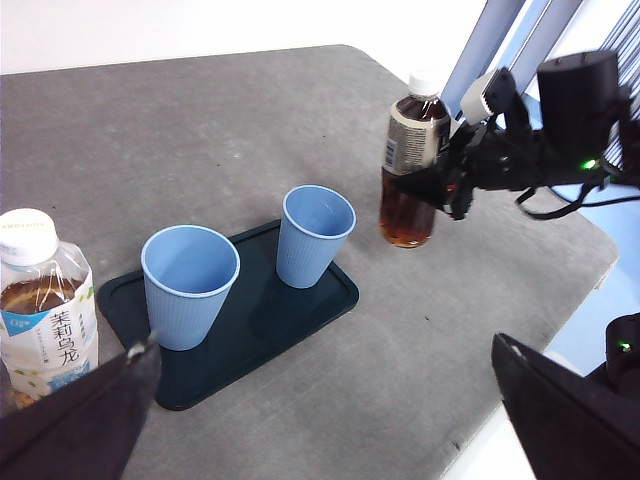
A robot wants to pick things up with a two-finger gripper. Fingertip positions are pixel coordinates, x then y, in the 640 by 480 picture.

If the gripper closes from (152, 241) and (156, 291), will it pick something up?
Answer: No

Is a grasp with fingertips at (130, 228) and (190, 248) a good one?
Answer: No

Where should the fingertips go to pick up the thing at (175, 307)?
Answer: [[137, 270], [238, 283]]

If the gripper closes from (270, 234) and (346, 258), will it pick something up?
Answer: Yes

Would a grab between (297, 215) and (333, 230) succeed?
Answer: No

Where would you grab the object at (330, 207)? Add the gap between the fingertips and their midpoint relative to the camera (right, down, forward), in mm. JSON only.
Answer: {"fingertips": [[276, 213], [349, 242]], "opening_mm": 90, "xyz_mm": [-17, -15, 521]}

